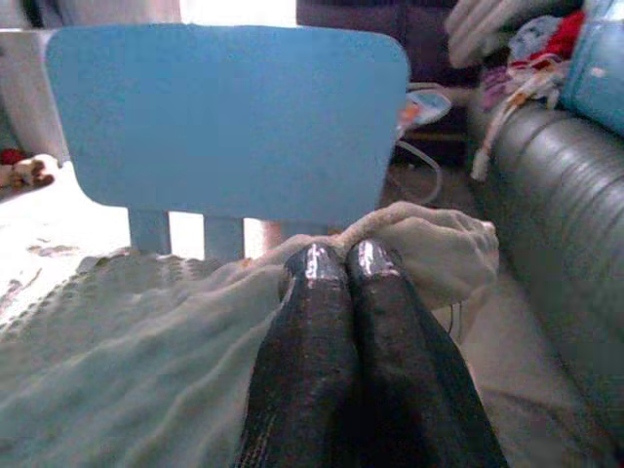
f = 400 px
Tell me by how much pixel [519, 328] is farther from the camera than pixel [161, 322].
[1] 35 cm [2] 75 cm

2

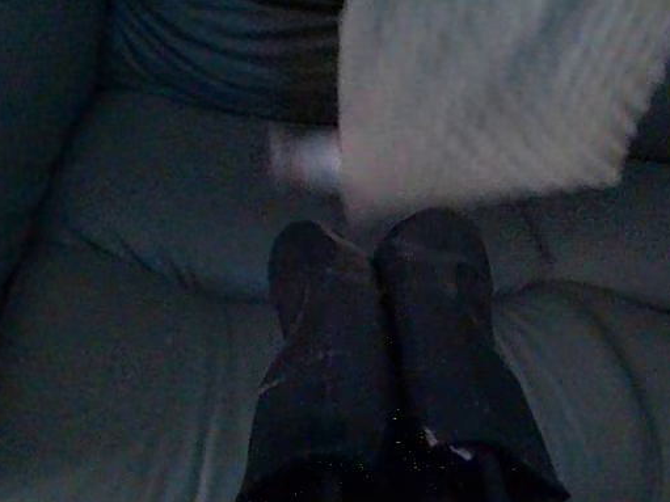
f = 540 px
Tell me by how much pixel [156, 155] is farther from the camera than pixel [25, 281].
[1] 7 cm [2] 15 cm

2

